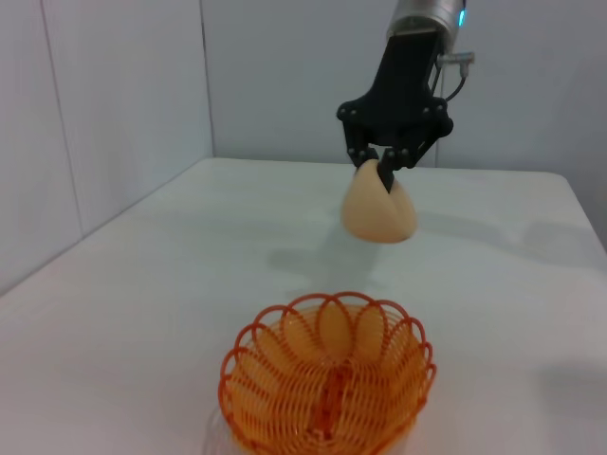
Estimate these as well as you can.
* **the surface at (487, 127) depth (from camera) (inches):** 36
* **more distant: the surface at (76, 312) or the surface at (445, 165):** surface at (445, 165)
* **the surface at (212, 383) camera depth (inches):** 17
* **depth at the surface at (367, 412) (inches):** 15
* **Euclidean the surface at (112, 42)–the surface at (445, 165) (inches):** 21
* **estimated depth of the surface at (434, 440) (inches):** 15
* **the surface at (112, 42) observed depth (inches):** 27
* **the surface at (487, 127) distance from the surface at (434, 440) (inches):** 25
